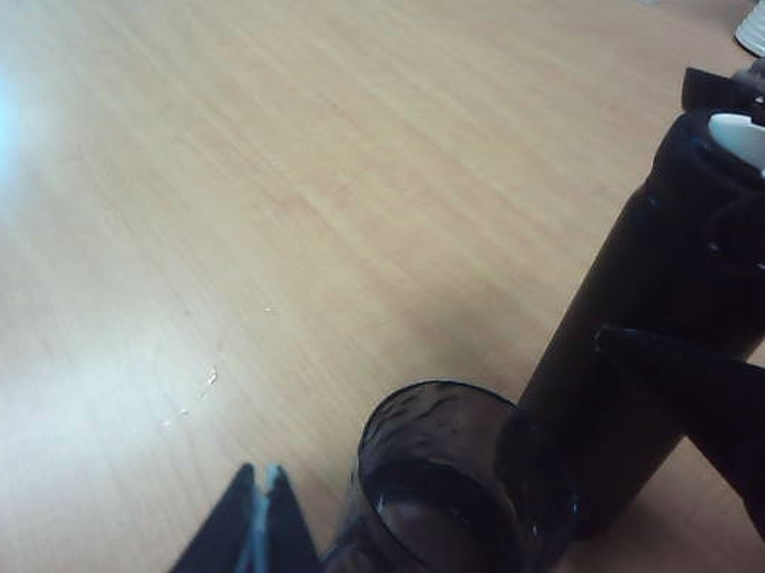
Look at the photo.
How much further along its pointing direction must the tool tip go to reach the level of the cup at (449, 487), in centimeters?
Roughly 13.4 cm.
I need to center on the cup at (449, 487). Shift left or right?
I'm going with right.
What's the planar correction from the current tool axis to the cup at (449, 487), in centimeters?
Go 6.3 cm right and 16.2 cm down.
